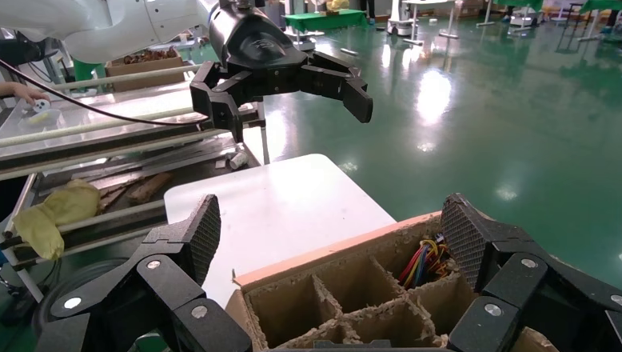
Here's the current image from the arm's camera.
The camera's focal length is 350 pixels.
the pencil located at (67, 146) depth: no pencil in view
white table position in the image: (286, 206)
